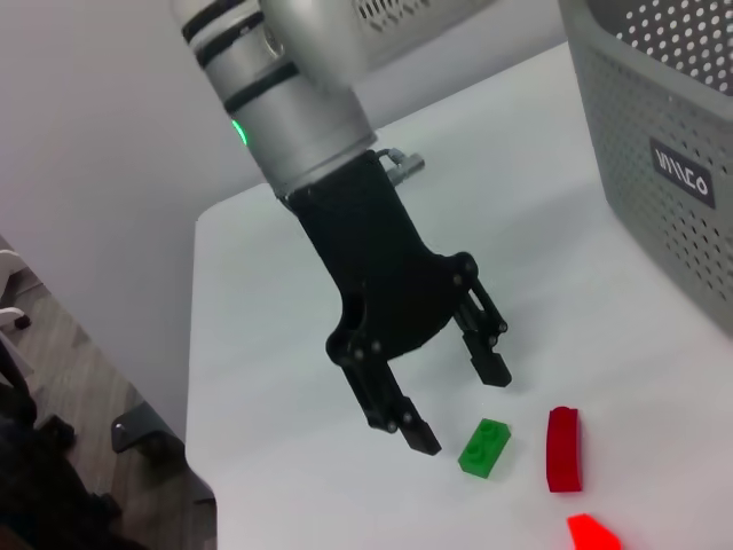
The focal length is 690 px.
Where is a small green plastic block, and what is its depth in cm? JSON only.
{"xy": [483, 445], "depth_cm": 38.1}
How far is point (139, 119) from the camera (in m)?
0.747
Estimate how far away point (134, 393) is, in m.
1.941
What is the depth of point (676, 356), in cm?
38.9
